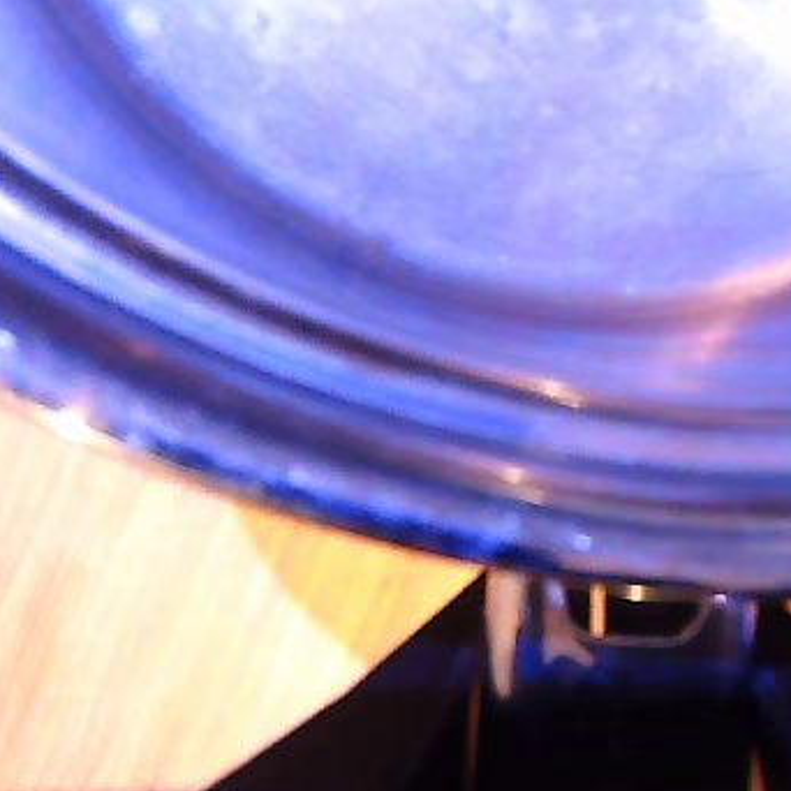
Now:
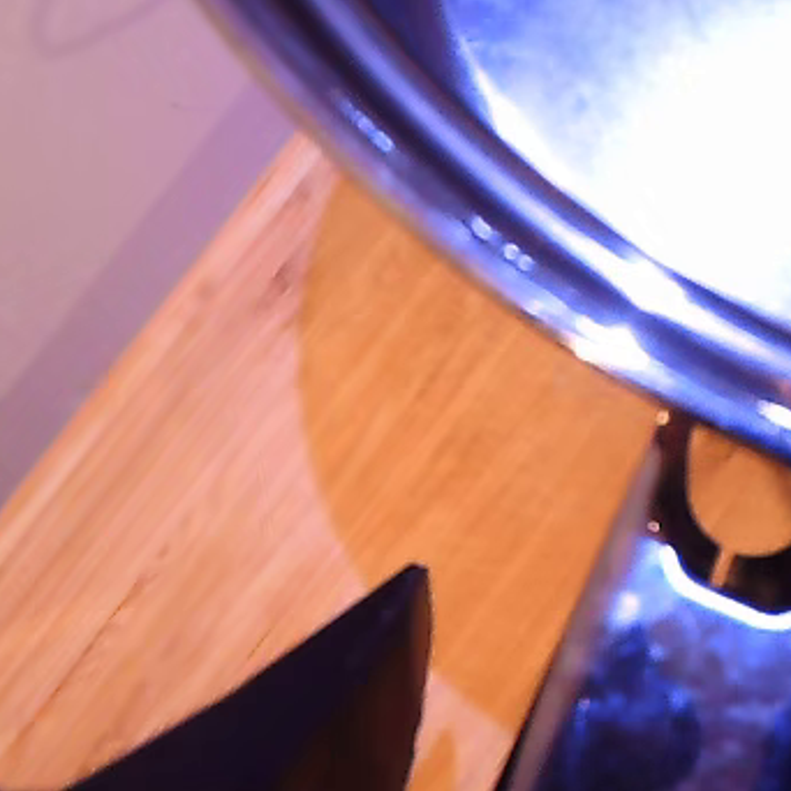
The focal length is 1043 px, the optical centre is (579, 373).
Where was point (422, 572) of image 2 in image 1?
on the gripper
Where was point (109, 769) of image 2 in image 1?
on the gripper
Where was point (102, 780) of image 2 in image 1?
on the gripper
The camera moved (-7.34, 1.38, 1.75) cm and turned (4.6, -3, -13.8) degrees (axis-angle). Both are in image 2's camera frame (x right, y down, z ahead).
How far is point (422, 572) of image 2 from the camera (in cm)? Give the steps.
Same point in image 1: it moves with the camera, so can't triangulate
Depth by eye ≈ 12.9 cm
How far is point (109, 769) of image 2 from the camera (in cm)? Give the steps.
Same point in image 1: it moves with the camera, so can't triangulate
Depth by eye ≈ 8.6 cm
